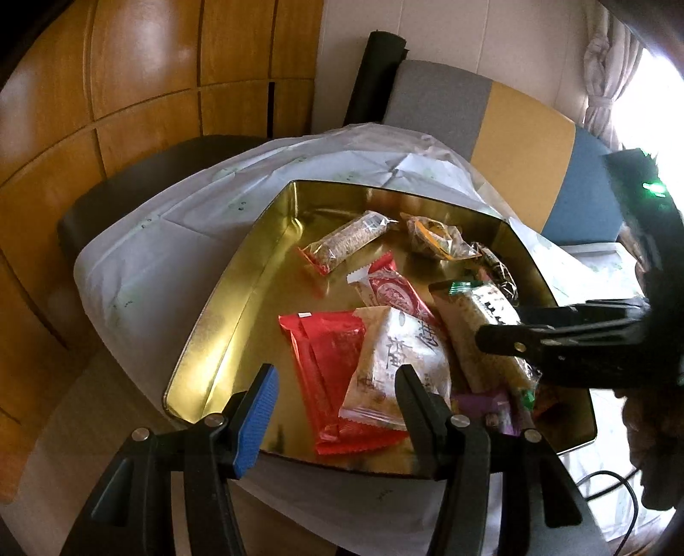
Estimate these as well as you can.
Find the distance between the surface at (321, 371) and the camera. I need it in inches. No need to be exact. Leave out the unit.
6
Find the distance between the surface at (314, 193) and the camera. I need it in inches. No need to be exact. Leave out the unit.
11
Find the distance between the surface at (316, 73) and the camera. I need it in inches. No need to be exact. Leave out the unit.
40
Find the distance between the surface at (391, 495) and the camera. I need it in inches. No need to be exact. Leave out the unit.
5
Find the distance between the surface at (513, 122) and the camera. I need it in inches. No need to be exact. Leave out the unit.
24
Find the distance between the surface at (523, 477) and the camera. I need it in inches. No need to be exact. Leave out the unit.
2
